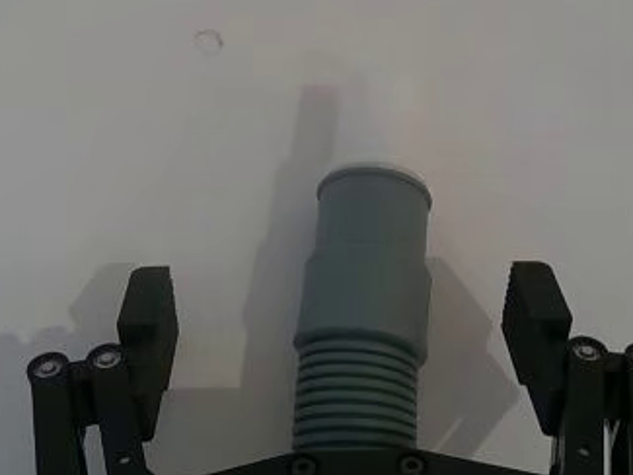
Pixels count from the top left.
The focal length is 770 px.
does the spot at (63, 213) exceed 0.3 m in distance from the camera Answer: No
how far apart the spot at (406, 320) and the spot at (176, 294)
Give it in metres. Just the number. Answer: 0.05
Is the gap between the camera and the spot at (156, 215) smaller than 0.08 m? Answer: No
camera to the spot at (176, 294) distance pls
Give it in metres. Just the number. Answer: 0.17
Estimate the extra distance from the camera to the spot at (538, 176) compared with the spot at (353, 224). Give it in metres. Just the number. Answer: 0.03
